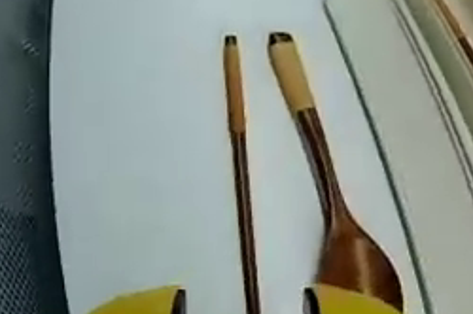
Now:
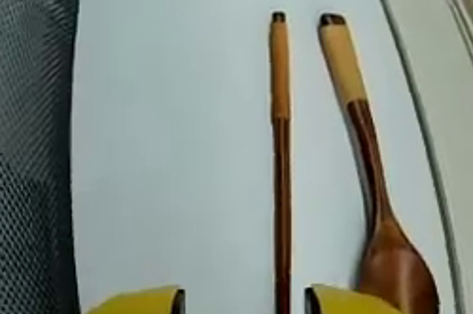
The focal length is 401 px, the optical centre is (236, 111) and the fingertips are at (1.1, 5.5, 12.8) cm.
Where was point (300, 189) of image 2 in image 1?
[259, 196]
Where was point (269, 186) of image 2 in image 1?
[231, 195]
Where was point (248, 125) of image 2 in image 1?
[208, 141]
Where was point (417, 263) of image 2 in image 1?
[375, 253]
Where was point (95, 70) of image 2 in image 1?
[70, 98]
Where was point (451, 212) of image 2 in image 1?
[406, 203]
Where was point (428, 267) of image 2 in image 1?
[387, 256]
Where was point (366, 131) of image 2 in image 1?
[316, 136]
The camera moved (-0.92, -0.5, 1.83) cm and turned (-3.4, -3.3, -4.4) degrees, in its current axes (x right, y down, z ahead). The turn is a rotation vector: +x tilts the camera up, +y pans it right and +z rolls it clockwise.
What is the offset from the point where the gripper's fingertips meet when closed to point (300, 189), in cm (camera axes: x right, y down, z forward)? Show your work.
In image 1: (259, 196)
Lens distortion: small
Corrected for the turn = (259, 196) rotated by (3.4, 3.3, 4.4) degrees = (276, 174)
Disparity in x = 276 − 300 = -24 px
Pixels from centre = 276 − 236 = 40 px
Depth = (focal length × move right − pixels from centre × move ahead) ÷ disparity = (401 × (-0.92) − 40 × 1.83) ÷ (-24) = (-368.92 − 73.2) ÷ (-24) = -442.12 ÷ (-24) = 18.4 cm
Right of the camera = (x − centre x) × depth ÷ focal length = (300 − 236) × 18.4 ÷ 401 = 2.9 cm
Down from the camera = (y − centre y) × depth ÷ focal length = (189 − 111) × 18.4 ÷ 401 = 3.6 cm
Offset = (right, down, depth) − fingertips = (2.9, 3.6, 18.4) − (1.1, 5.5, 12.8) = (1.8, -1.9, 5.6) cm
Between the fingers? no
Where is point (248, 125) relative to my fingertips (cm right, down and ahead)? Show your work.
In image 1: (208, 141)
Lens distortion: small
Corrected for the turn = (208, 141) rotated by (3.4, 3.3, 4.4) degrees = (230, 116)
Disparity in x = 230 − 248 = -18 px
Pixels from centre = 230 − 236 = -6 px
Depth = (focal length × move right − pixels from centre × move ahead) ÷ disparity = (401 × (-0.92) − (-6) × 1.83) ÷ (-18) = (-368.92 − (-10.98)) ÷ (-18) = -357.94 ÷ (-18) = 19.9 cm
Right of the camera = (x − centre x) × depth ÷ focal length = (248 − 236) × 19.9 ÷ 401 = 0.6 cm
Down from the camera = (y − centre y) × depth ÷ focal length = (125 − 111) × 19.9 ÷ 401 = 0.7 cm
Offset = (right, down, depth) − fingertips = (0.6, 0.7, 19.9) − (1.1, 5.5, 12.8) = (-0.5, -4.8, 7.1) cm
Between the fingers? no
